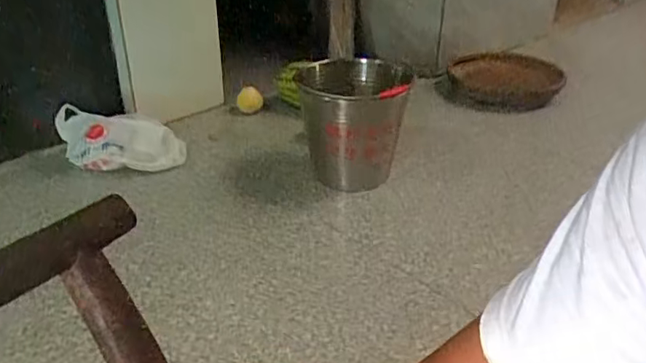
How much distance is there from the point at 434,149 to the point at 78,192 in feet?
3.17

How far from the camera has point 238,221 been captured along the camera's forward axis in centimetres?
138.2

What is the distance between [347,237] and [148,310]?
0.48 metres

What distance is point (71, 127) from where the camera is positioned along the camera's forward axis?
1.42 m

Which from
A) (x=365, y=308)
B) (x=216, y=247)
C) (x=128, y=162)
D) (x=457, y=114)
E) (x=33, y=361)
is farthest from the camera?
(x=457, y=114)

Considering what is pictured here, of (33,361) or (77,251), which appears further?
(33,361)

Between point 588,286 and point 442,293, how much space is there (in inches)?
37.82

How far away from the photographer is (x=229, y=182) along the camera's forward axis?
1.49 m

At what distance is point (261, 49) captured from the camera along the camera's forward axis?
1.57 m

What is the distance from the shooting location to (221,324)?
109.1 cm

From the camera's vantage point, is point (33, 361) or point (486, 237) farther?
point (486, 237)

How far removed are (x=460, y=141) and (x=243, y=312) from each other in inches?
36.95

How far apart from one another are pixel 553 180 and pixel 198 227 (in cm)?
104.0

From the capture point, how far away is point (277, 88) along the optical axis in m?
1.72

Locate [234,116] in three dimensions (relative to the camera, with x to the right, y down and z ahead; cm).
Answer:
(-28.0, -20.7, 180.1)

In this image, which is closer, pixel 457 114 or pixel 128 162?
pixel 128 162

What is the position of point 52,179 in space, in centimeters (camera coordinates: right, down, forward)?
(-63.9, -0.4, 133.8)

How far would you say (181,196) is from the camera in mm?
1407

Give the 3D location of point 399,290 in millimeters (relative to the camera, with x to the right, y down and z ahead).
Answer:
(164, 233, 1213)

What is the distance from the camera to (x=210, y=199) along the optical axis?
4.650ft

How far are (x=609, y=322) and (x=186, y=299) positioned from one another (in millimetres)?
970

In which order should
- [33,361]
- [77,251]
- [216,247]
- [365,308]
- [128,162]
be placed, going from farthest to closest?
[128,162]
[216,247]
[365,308]
[33,361]
[77,251]

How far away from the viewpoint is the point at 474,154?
172.0cm
